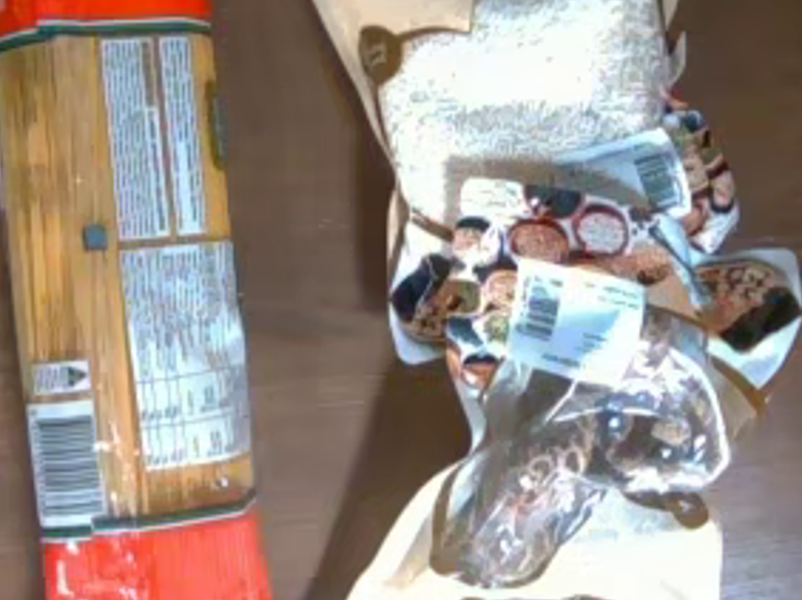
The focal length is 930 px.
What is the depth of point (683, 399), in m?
0.349
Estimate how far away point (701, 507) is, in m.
0.364
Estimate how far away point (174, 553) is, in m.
0.331
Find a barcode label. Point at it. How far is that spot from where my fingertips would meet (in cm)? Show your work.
Where the fingertips would meet: pixel (399, 515), depth ≈ 9.5 cm
Barcode label: pixel (63, 433), depth ≈ 33.0 cm
Forward = object depth − fingertip depth = 33.0 − 9.5 = 23.5 cm
Right of the fingertips ≈ -12.1 cm
Down from the fingertips ≈ 5.8 cm
Distance = √(forward² + right² + down²) = √(23.5² + (-12.1)² + 5.8²) = 27.1 cm
